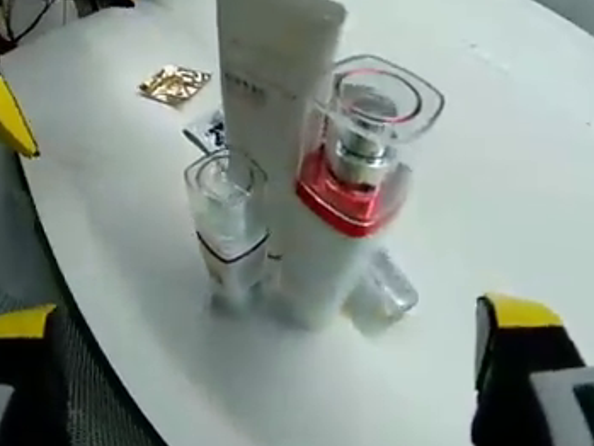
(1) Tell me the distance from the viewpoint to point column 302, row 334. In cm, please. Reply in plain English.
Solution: The z-distance from the camera to point column 302, row 334 is 22.3 cm.
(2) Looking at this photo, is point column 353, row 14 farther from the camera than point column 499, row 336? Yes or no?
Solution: Yes.
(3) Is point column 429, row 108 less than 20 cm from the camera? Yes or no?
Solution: Yes.
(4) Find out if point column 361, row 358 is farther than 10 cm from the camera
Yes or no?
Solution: Yes.
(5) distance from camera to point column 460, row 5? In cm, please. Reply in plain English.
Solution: Looking through the camera, point column 460, row 5 is about 56.6 cm away.
